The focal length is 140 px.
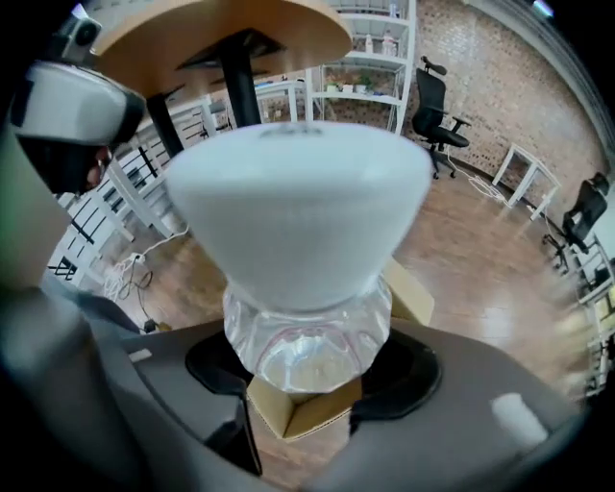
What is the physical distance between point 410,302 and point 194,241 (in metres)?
1.095

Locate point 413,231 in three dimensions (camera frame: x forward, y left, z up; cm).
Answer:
(71.1, -58.6, 6.2)

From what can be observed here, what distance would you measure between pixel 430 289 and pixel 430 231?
0.381 m

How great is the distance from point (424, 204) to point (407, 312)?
0.914 metres

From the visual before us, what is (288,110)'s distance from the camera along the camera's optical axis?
69.01 inches

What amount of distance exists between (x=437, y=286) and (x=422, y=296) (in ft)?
0.995

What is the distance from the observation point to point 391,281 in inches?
13.79

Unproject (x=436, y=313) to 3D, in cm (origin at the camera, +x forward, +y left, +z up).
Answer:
(44.4, -52.3, -29.6)

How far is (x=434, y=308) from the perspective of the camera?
1.499 feet

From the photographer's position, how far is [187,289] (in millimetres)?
571

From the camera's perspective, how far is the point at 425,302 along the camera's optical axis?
1.077ft

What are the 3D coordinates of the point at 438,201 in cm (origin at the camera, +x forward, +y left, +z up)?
(87.3, -99.4, 31.5)

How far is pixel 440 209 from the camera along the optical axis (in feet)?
2.688

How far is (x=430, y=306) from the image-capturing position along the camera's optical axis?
324mm

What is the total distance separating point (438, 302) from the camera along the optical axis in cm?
47.0

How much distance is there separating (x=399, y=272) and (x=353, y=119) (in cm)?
220.0

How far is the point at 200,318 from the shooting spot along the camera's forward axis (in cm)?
48.5
